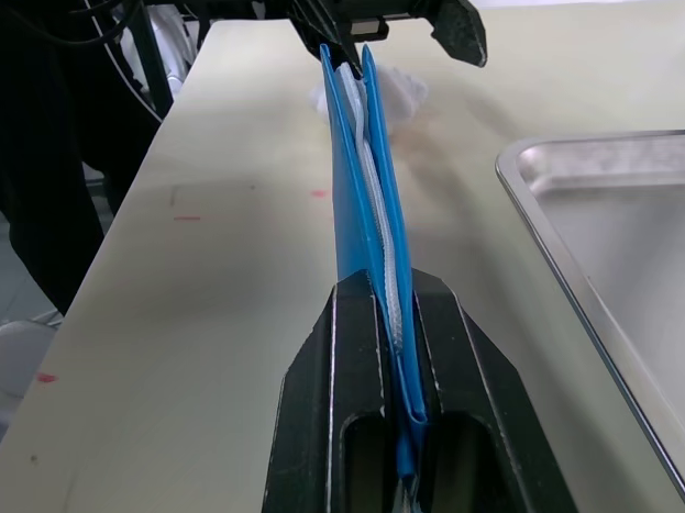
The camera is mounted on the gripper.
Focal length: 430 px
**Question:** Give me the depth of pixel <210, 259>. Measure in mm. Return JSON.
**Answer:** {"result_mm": 225}

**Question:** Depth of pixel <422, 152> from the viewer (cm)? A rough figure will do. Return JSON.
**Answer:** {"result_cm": 31}

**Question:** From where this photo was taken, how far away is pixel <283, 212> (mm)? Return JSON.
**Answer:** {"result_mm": 256}

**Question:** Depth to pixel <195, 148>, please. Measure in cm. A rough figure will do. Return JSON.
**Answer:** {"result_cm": 33}

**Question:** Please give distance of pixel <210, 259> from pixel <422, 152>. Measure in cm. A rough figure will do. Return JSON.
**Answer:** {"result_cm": 17}

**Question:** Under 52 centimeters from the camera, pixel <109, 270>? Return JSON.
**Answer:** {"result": true}

